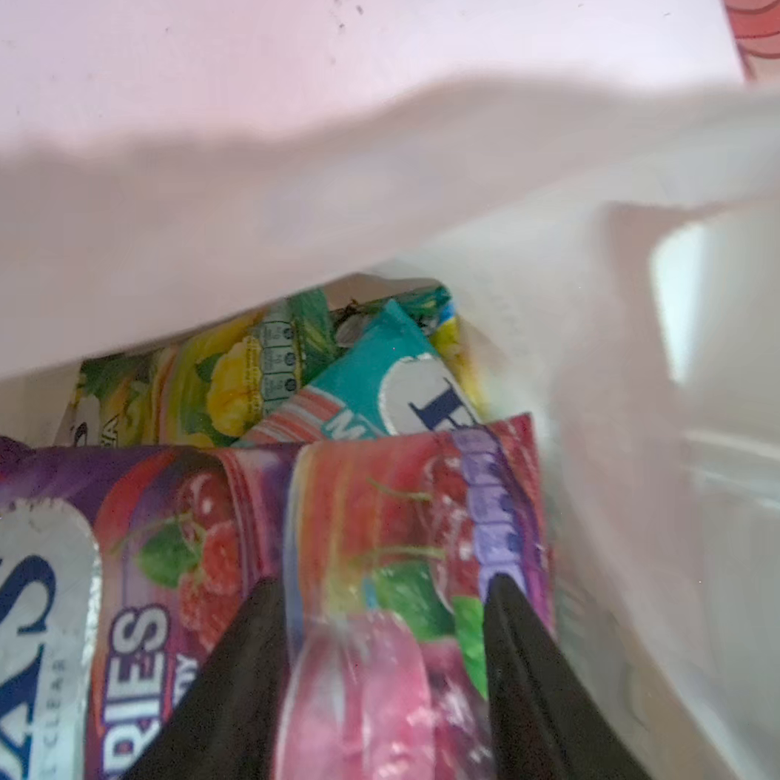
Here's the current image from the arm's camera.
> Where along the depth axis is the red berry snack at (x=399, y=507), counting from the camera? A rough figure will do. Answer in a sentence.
The scene depth at the red berry snack at (x=399, y=507) is 12 cm.
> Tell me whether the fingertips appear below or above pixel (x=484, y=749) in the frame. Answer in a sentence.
The fingertips appear above pixel (x=484, y=749) in the frame.
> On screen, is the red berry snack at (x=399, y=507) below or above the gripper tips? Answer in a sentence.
In the 2D image, the red berry snack at (x=399, y=507) is above the gripper tips.
